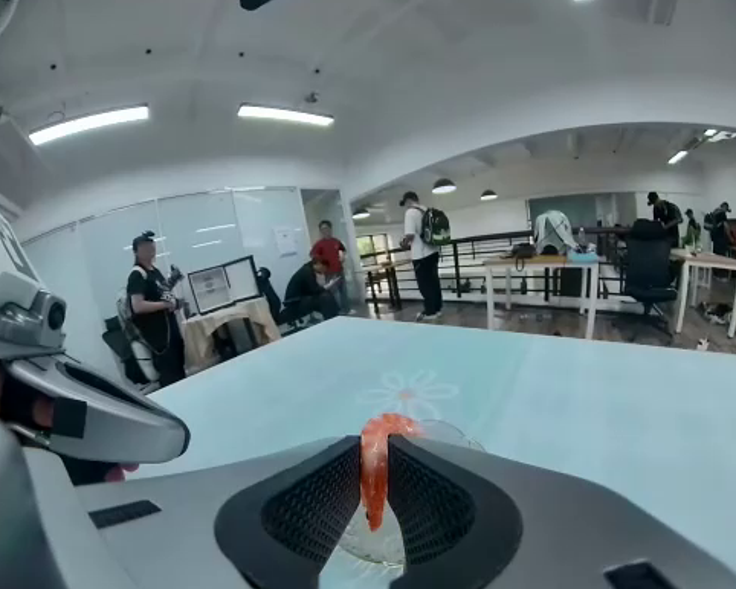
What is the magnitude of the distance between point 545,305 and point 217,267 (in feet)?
11.91

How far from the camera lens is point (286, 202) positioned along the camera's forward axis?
10.751 feet

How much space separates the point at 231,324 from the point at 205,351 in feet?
2.19

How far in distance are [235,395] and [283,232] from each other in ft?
10.54

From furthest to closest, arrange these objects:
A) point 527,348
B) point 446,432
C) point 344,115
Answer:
point 344,115 → point 527,348 → point 446,432

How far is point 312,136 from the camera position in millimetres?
3443

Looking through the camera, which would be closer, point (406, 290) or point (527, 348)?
point (527, 348)

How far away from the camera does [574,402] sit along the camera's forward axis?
0.21 meters

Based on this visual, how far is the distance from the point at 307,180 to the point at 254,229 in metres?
1.18

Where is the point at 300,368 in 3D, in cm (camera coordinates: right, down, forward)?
(-15.8, 16.7, 50.3)

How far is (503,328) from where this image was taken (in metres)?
1.98

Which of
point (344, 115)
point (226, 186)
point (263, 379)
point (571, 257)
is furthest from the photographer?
point (344, 115)

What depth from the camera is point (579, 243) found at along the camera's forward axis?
1.58 m

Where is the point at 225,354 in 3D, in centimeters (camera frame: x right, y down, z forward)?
(-176.5, 70.4, 254.4)

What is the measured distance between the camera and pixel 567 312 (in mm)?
1956

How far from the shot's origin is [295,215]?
338.3 cm

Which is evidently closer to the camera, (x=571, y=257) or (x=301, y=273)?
(x=571, y=257)

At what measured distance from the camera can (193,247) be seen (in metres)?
2.51

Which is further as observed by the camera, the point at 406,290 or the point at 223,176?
the point at 406,290

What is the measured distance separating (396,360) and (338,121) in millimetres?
4197

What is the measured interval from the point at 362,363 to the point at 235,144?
3711 mm

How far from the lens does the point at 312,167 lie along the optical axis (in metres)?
3.51

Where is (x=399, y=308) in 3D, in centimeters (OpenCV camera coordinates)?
(46.1, 21.1, 337.9)
